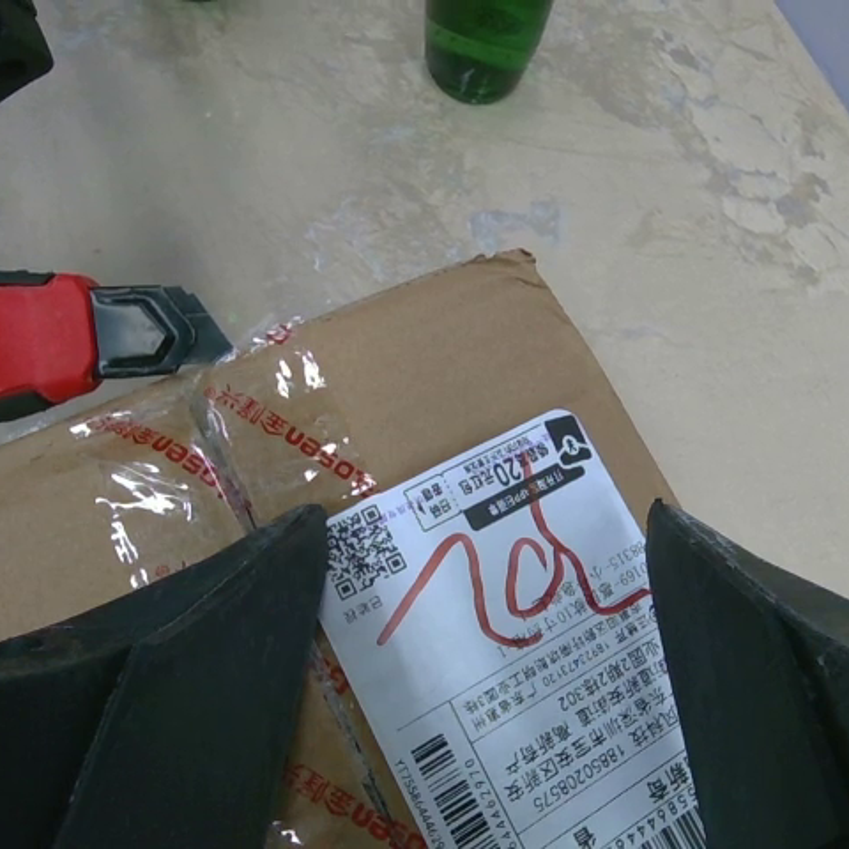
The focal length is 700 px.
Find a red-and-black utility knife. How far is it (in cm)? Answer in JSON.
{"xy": [6, 345], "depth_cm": 14.4}
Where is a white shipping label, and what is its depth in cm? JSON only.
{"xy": [490, 623], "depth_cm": 16.0}
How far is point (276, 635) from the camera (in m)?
0.12
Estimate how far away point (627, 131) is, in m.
0.43
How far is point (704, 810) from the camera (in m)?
0.11
